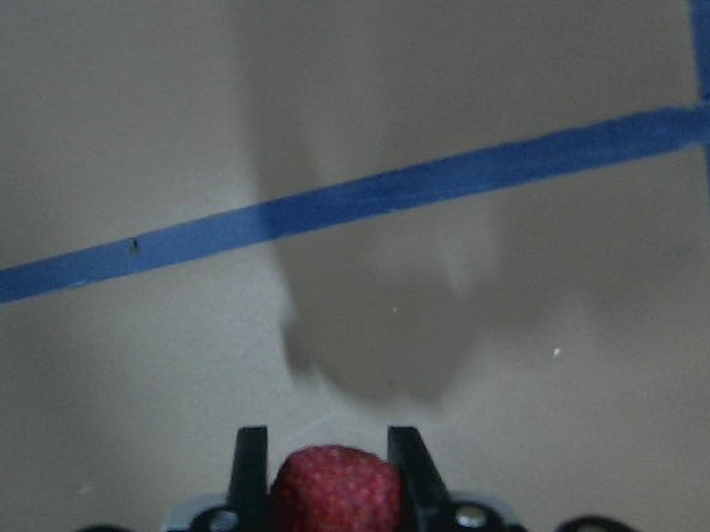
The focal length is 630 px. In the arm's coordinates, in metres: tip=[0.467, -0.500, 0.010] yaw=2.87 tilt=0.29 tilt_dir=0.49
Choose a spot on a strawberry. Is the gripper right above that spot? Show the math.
Strawberry: at (334, 496)
Where the gripper would land: (335, 432)
Error right in the picture: about 0.005 m
Error up in the picture: about 0.014 m, after correcting for the viewing angle (in raw pixels, the point is below the landing spot)
Picture right, in the arm's axes = (cos(yaw), sin(yaw)) = (cos(2.87), sin(2.87)) = (-0.963, 0.268)
Picture up, in the arm's axes = (-sin(yaw), cos(yaw)) = (-0.268, -0.963)
Move = error right * picture right + error up * picture up = 0.005 * (-0.963, 0.268) + 0.014 * (-0.268, -0.963) = (-0.009, -0.012) m
Goal = tip + move = (0.467, -0.500) + (-0.009, -0.012) = (0.458, -0.512) m
Distance to move = sqrt((-0.009)^2 + (-0.012)^2) = 0.015 m
Lined up (within 0.02 m)? 0.015 < 0.02, so yes
